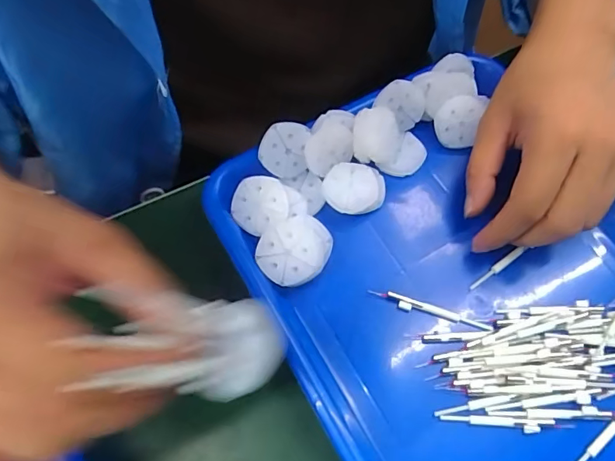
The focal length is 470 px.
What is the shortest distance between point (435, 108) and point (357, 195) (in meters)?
0.090

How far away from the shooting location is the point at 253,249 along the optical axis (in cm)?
30.8

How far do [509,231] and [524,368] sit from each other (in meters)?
0.082

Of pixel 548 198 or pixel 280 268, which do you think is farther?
pixel 280 268

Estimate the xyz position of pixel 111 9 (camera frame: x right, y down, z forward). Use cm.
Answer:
(-9.3, -10.6, 23.0)

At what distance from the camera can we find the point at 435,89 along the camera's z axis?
334 millimetres

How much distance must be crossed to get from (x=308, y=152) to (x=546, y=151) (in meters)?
0.150

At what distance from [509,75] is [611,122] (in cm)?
6.8

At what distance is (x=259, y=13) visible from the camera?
31.8 cm

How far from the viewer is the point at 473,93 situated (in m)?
0.332

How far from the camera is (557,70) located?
267mm

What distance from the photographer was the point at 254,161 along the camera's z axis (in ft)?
1.052

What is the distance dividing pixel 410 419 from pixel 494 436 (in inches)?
1.90

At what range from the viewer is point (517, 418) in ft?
0.862

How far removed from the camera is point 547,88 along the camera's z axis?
263 mm

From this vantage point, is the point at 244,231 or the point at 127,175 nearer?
the point at 244,231

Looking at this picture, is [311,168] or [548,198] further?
[311,168]

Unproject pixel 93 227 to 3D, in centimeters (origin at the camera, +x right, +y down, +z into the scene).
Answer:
(-9.2, -0.1, 20.9)

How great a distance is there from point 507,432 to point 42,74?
31.9cm

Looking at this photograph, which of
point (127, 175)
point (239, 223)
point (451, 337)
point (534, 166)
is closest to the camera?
point (534, 166)

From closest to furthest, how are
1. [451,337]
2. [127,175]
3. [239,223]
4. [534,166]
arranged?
[534,166] < [451,337] < [239,223] < [127,175]

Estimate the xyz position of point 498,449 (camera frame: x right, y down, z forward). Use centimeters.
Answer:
(10.8, 12.4, 25.8)

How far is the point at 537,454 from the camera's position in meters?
0.255
